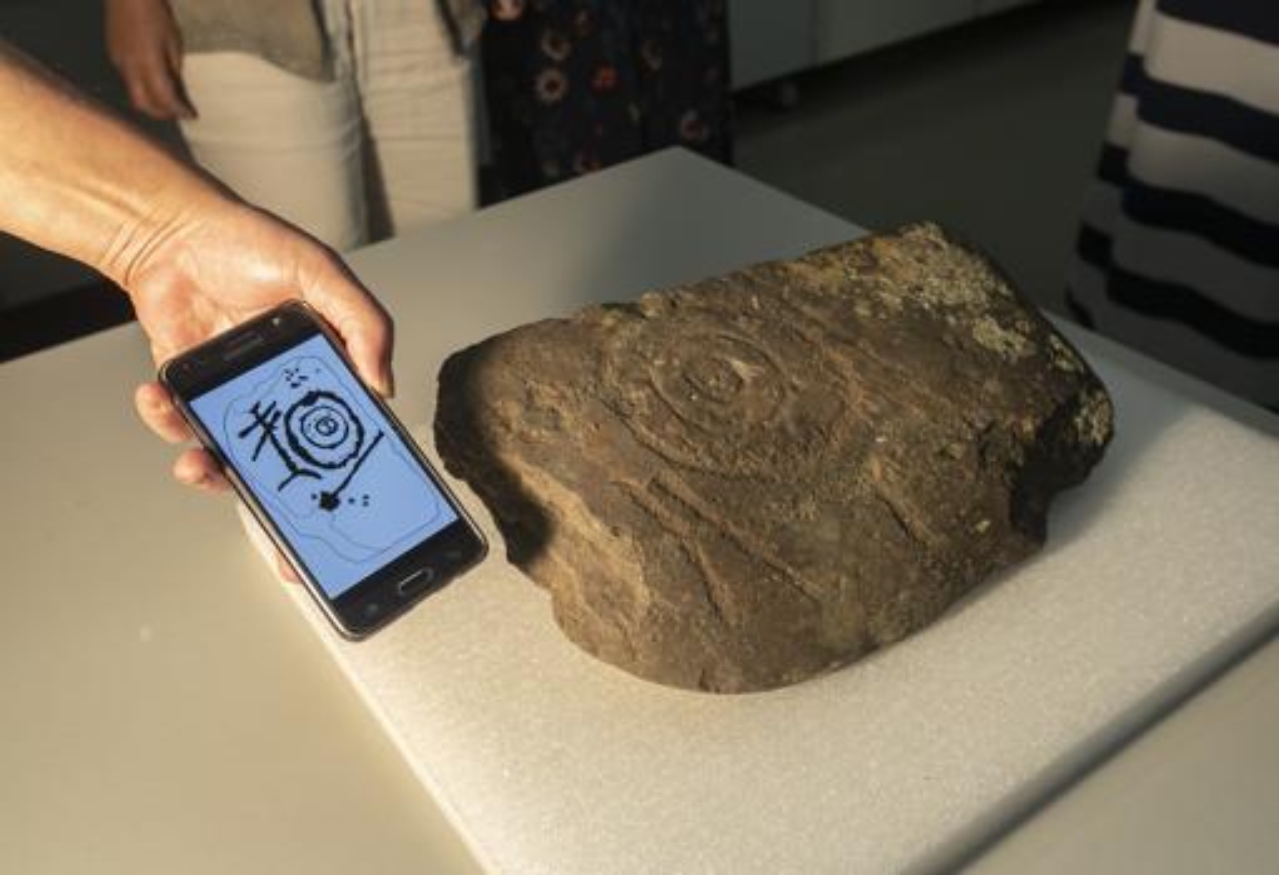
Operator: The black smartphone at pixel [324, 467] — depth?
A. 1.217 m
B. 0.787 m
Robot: B
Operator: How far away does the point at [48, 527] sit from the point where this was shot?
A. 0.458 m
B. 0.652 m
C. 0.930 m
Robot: C
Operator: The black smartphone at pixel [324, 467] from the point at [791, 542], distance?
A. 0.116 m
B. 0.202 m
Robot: B
